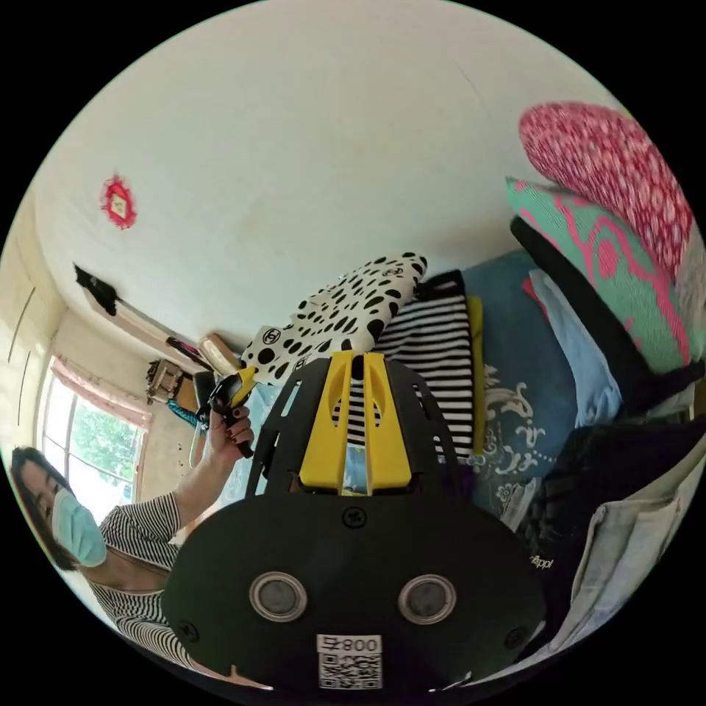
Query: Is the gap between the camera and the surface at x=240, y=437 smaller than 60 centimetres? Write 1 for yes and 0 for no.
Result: 1
